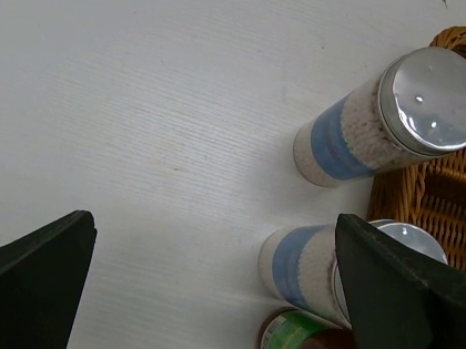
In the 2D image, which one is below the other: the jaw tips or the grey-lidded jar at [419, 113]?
the jaw tips

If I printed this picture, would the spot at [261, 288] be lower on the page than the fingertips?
yes

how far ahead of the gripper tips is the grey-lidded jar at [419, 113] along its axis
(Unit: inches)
about 3.2 inches

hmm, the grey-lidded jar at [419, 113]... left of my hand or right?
right

